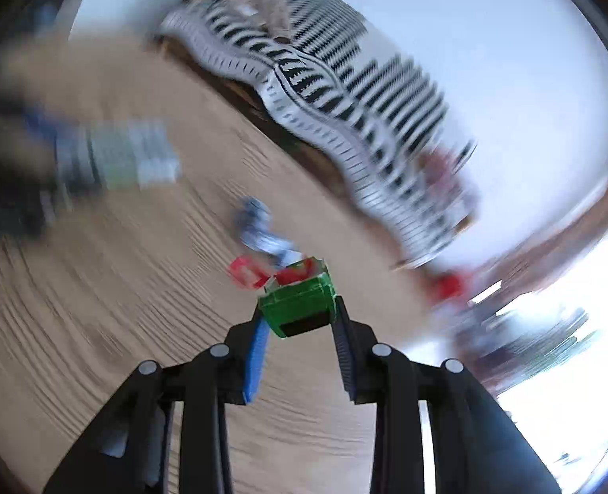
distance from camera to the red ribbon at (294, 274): 0.115 m
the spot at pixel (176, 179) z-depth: 0.210 m
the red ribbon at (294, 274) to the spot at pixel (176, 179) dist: 0.173 m
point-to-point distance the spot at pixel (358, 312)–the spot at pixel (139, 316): 0.246 m
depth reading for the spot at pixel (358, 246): 0.379 m
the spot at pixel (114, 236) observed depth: 0.145 m
